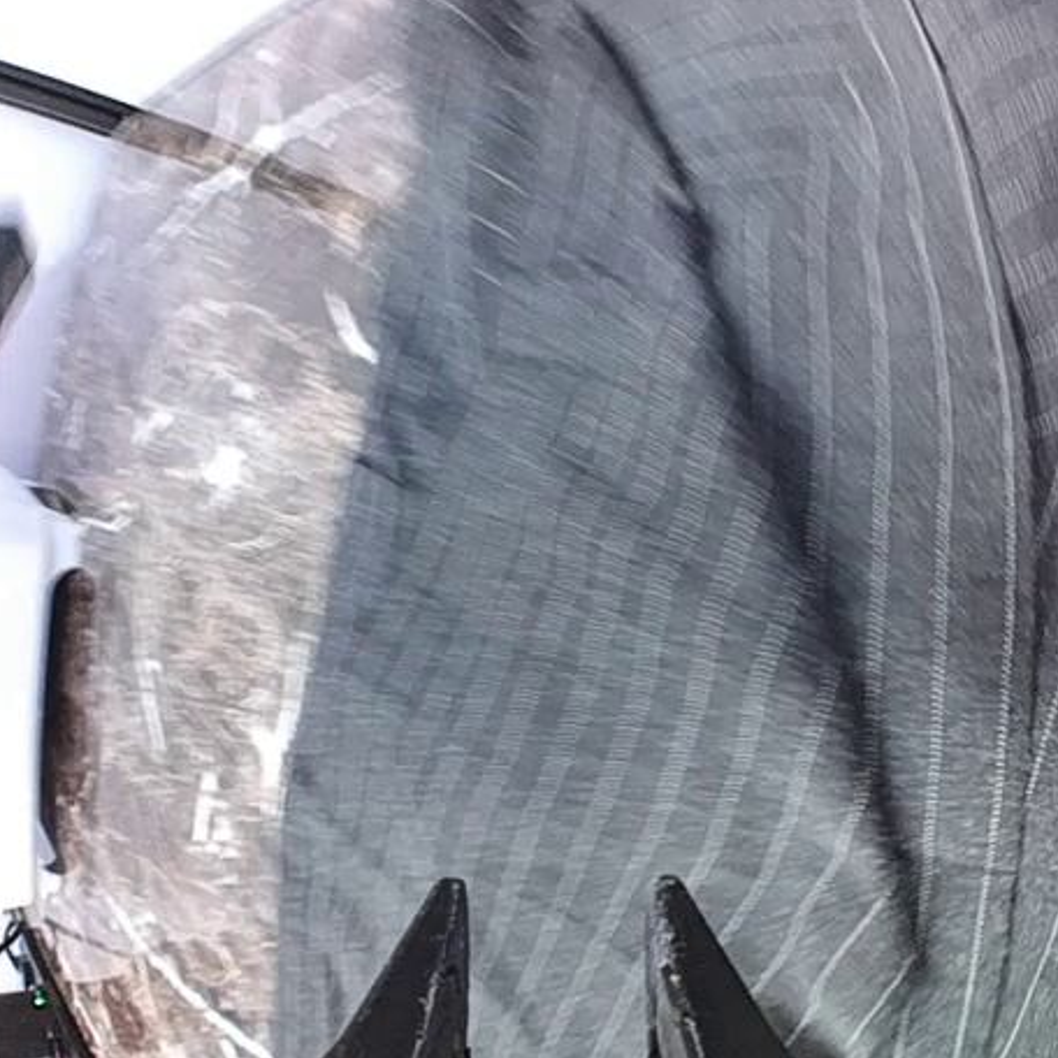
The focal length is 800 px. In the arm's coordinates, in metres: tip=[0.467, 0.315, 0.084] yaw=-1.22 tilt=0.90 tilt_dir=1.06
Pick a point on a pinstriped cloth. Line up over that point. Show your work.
Pinstriped cloth: pixel (762, 530)
Where the gripper would land: (765, 823)
Offset right in the image: about 0.001 m
Offset up in the image: about 0.057 m
Image right, in the arm's axes = (cos(yaw), sin(yaw)) = (cos(-1.22), sin(-1.22)) = (0.344, -0.939)
Image up, in the arm's axes = (-sin(yaw), cos(yaw)) = (0.939, 0.344)
Move = offset right * image right + offset up * image up = 0.001 * (0.344, -0.939) + 0.057 * (0.939, 0.344) = (0.054, 0.019) m
Goal = tip + move = (0.467, 0.315) + (0.054, 0.019) = (0.521, 0.334) m
Distance to move = sqrt(0.054^2 + 0.019^2) = 0.057 m
Lined up to begin with (within 0.02 m)? 0.057 >= 0.02, so no
